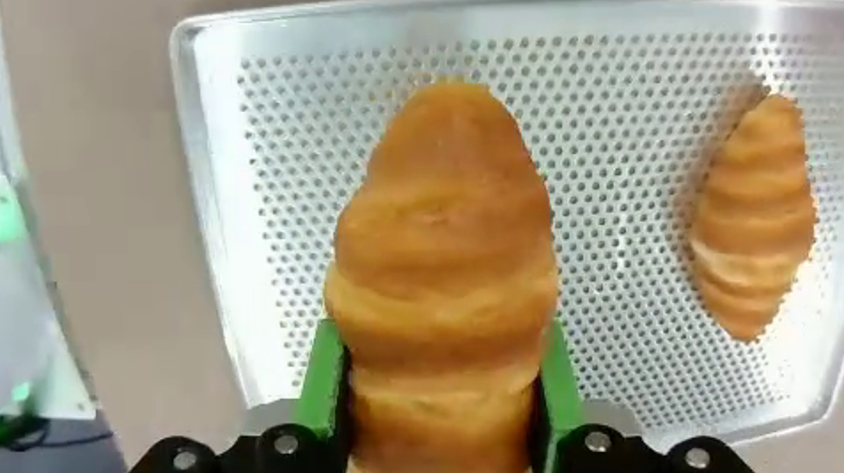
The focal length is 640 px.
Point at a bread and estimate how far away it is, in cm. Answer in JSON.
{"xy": [442, 279], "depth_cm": 11.3}
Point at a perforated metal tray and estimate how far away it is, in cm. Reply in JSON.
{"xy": [623, 84], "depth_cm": 31.7}
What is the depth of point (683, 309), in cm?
36.6
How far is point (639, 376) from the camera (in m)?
0.380
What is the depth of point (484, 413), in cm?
11.6
